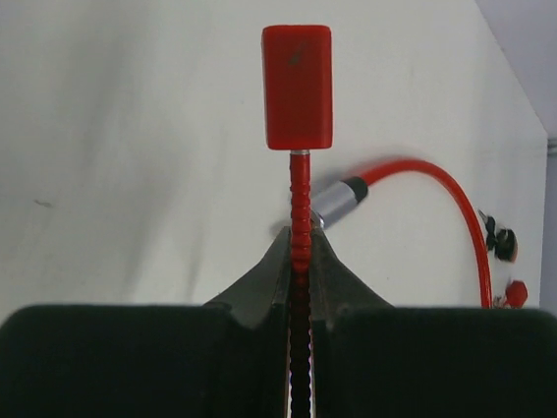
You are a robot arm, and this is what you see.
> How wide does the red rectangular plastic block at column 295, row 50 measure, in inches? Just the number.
0.7
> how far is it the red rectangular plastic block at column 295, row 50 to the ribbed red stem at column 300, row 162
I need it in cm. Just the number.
2.8
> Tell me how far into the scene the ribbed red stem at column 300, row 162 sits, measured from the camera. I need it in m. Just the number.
0.102
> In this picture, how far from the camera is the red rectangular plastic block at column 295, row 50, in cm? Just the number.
9.5
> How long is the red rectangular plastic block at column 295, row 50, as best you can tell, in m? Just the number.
0.031
